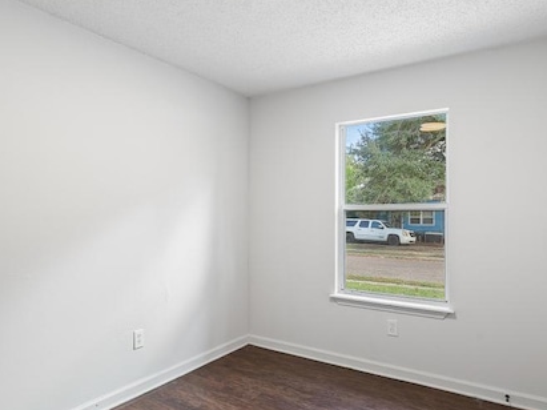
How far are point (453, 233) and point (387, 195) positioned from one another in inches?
24.0

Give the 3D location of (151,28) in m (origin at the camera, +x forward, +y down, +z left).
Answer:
(2.56, -1.14, 0.80)

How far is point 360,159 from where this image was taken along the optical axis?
140 inches

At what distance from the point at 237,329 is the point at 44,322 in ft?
6.43

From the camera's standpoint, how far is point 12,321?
2084mm

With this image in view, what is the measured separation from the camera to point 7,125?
83.2 inches

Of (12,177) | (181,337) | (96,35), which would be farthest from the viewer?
(181,337)

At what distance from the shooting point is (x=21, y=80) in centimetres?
219

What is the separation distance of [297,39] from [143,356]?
99.5 inches

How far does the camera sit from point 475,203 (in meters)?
2.95

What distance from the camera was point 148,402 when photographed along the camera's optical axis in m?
2.65

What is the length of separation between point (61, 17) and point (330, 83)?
216cm

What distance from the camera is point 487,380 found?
2.83 meters

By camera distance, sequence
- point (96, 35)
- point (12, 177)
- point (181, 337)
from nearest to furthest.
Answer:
point (12, 177), point (96, 35), point (181, 337)

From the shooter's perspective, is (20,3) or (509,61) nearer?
(20,3)

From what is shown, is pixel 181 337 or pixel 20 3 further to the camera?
pixel 181 337

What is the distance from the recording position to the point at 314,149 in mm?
3645

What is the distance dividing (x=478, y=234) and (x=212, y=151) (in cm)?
226

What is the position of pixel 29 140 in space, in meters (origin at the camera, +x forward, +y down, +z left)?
(2.22, -0.37, 1.41)

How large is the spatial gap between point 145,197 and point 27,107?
98cm

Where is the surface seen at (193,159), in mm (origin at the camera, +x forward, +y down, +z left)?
(3367, -388, 694)

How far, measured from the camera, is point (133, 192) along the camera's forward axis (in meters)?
2.82

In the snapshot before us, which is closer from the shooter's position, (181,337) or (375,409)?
(375,409)
